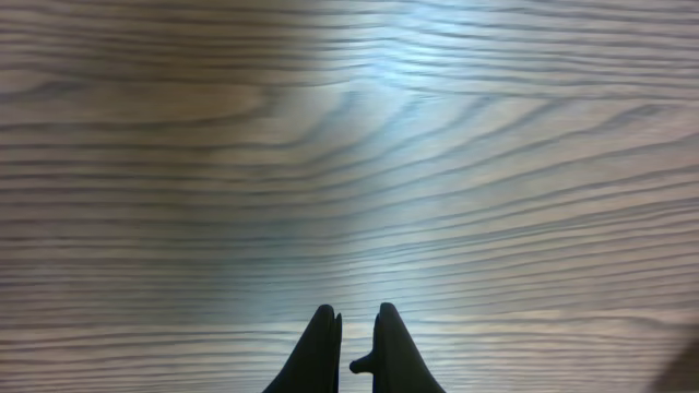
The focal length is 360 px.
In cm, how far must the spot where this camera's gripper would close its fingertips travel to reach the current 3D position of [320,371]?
2.6

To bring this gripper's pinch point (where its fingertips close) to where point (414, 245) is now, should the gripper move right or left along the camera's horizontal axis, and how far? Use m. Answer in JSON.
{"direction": "right", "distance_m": 0.034}

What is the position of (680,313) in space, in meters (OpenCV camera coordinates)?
(0.204, 0.072, 0.217)

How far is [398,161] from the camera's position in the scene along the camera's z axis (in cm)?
16.9

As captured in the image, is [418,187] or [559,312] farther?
[559,312]

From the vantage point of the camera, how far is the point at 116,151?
15.6cm

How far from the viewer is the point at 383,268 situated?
7.42 inches

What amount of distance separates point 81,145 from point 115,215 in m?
0.034

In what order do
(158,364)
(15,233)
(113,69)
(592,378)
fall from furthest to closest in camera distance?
(592,378) > (158,364) > (15,233) > (113,69)

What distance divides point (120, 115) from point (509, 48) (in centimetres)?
17.2

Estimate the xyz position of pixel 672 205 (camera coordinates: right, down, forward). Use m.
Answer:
(0.174, 0.005, 0.190)

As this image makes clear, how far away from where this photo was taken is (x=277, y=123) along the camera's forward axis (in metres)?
0.158

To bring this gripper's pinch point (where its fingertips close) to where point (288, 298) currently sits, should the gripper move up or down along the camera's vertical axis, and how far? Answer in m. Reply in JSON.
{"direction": "down", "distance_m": 0.021}

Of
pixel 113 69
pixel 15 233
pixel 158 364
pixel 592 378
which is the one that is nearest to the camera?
pixel 113 69

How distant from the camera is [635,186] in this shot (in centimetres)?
18.4

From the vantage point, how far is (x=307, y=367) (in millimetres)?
62

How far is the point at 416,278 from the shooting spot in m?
0.192

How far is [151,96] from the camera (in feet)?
0.491

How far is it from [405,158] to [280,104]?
0.063 meters

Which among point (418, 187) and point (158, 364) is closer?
point (418, 187)

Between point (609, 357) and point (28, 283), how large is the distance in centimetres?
33.6

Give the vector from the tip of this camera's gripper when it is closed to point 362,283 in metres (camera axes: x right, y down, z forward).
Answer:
(0.007, 0.012, 0.095)

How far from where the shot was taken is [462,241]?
187 millimetres

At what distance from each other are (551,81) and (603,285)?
0.126 metres

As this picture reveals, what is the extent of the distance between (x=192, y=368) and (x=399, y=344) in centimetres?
17.9

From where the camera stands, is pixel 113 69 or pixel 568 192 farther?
pixel 568 192

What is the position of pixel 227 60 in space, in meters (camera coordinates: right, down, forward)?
(-0.052, -0.057, 0.148)
